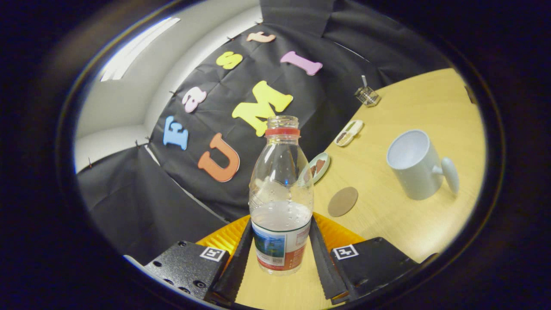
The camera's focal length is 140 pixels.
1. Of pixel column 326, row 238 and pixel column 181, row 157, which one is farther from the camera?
Pixel column 181, row 157
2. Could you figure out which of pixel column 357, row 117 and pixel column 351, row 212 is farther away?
Pixel column 357, row 117
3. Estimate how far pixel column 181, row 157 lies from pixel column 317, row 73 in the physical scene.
48.8 inches
